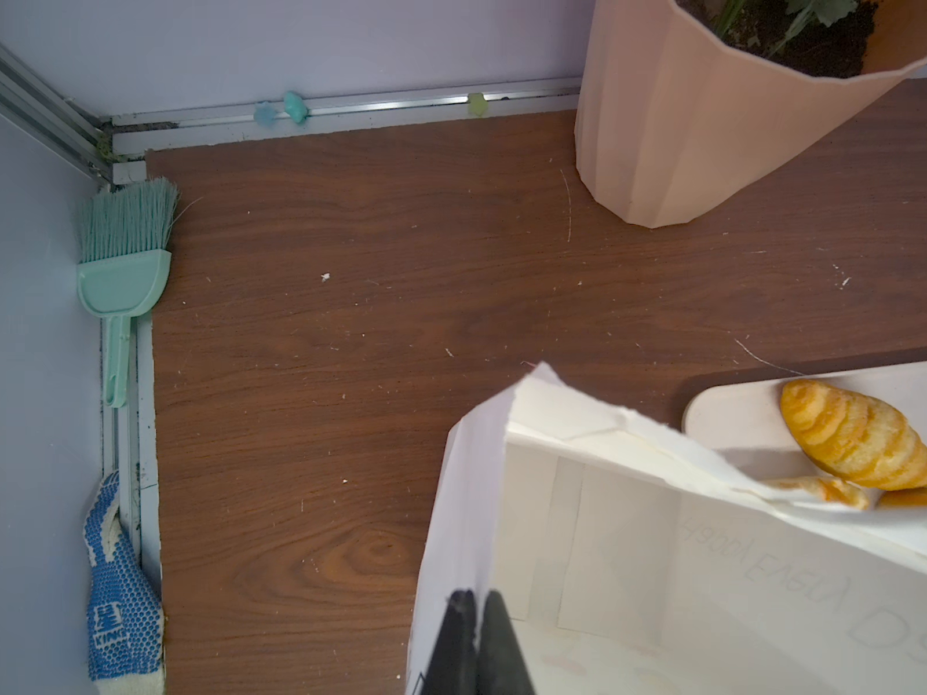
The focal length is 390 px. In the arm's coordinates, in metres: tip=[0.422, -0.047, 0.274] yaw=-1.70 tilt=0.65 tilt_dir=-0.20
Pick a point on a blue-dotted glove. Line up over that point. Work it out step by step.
Blue-dotted glove: pixel (117, 595)
Spot straight below the gripper: (454, 483)
Gap right in the picture ~ -0.286 m
Gap up in the picture ~ -0.086 m
Picture right, in the arm's axes = (cos(yaw), sin(yaw)) = (cos(-1.70), sin(-1.70)) = (-0.129, -0.992)
Picture up, in the arm's axes = (-sin(yaw), cos(yaw)) = (0.992, -0.129)
Move = gap right * picture right + gap up * picture up = -0.286 * (-0.129, -0.992) + (-0.086) * (0.992, -0.129) = (-0.048, 0.295) m
New position = tip + move = (0.422, -0.047) + (-0.048, 0.295) = (0.374, 0.248) m
Length of the move = sqrt((-0.048)**2 + 0.295**2) = 0.299 m
Already lined up (within 0.02 m)? 0.299 >= 0.02, so no
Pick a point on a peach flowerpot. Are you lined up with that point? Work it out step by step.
Peach flowerpot: pixel (697, 120)
Spot straight below the gripper: (454, 483)
Gap right in the picture ~ 0.141 m
Gap up in the picture ~ 0.211 m
Picture right, in the arm's axes = (cos(yaw), sin(yaw)) = (cos(-1.70), sin(-1.70)) = (-0.129, -0.992)
Picture up, in the arm's axes = (-sin(yaw), cos(yaw)) = (0.992, -0.129)
Move = gap right * picture right + gap up * picture up = 0.141 * (-0.129, -0.992) + 0.211 * (0.992, -0.129) = (0.191, -0.167) m
New position = tip + move = (0.422, -0.047) + (0.191, -0.167) = (0.613, -0.214) m
Length of the move = sqrt(0.191**2 + (-0.167)**2) = 0.254 m
Lined up (within 0.02 m)? 0.254 >= 0.02, so no
